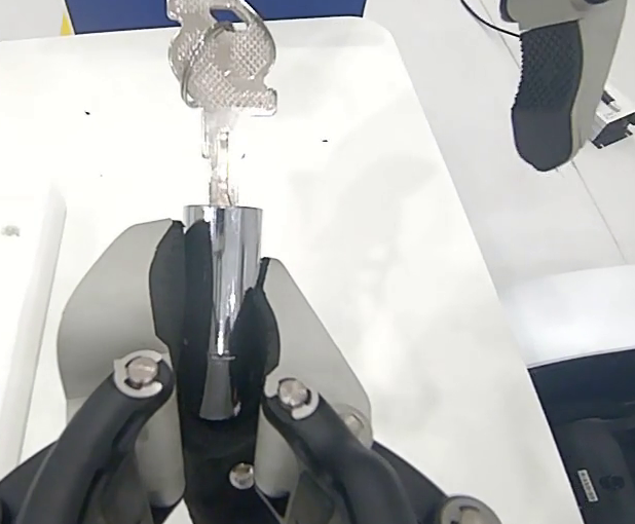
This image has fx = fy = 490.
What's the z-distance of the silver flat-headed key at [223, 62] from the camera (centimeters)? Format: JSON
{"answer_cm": 11.9}
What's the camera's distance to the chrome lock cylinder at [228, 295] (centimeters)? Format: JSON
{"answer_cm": 10.8}
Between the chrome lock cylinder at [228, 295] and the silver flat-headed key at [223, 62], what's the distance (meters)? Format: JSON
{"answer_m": 0.058}
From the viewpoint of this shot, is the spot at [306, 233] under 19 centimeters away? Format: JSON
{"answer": false}
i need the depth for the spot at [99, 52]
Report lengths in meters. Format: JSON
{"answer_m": 0.550}
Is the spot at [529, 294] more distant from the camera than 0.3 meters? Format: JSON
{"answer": true}
